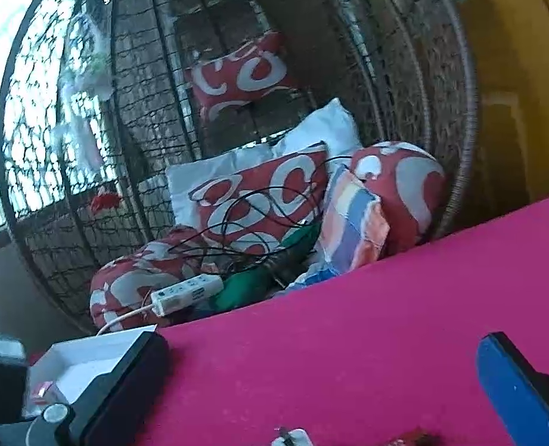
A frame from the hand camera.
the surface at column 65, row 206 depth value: 0.818 metres
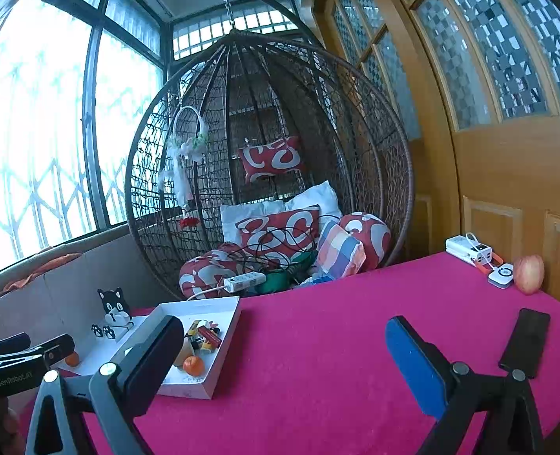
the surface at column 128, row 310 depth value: 0.565 metres
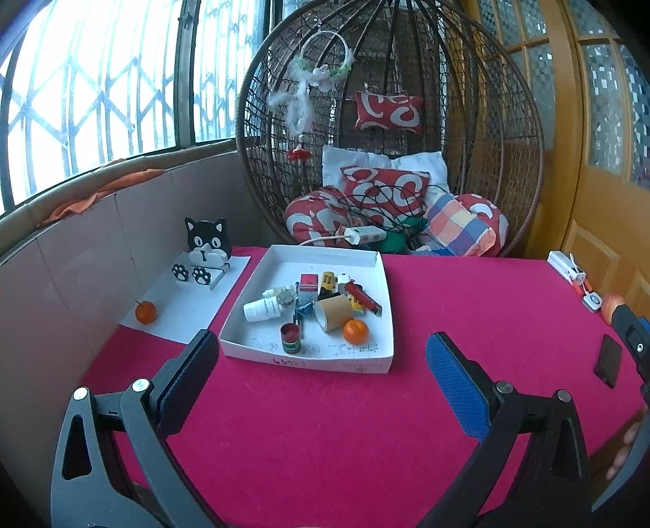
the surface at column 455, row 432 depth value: 0.232 metres
